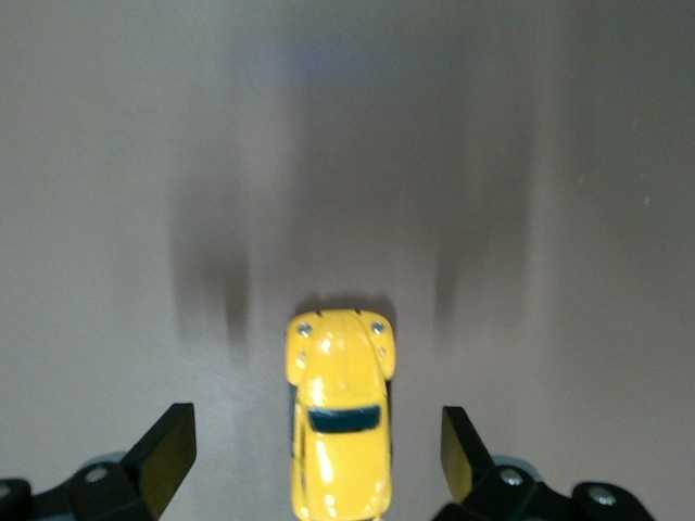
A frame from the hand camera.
The gap from the gripper tips to the car is around 1.2 cm.
